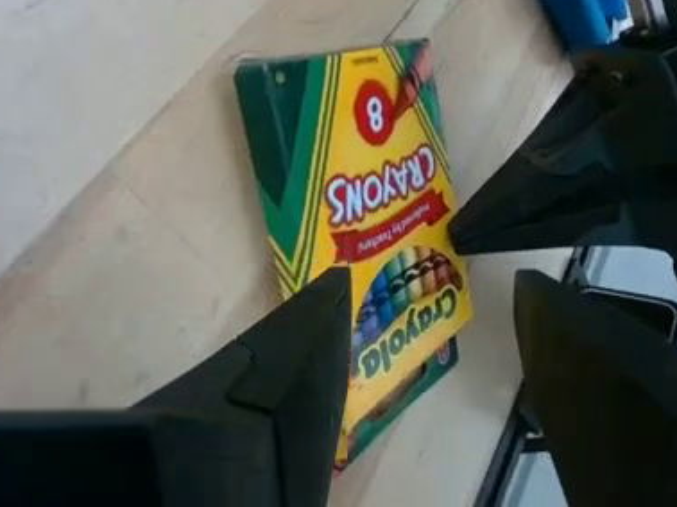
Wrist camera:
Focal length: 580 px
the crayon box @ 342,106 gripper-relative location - Left: 0.021 metres; up: 0.023 metres; forward: 0.057 metres
